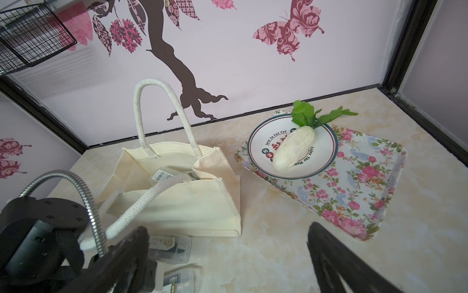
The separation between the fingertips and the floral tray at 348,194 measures 31.2 centimeters.
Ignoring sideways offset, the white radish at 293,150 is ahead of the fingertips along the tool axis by 24.2 centimeters.
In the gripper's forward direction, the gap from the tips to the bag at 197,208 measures 13.5 centimeters.
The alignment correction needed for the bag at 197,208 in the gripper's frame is 5.3 centimeters left and 12.8 centimeters down.
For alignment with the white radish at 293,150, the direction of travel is right.
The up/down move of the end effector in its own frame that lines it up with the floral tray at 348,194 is 13.3 centimeters down.
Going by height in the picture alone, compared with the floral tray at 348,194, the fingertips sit lower.
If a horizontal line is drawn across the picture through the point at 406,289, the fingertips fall above it.
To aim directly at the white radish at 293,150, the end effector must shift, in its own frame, down.
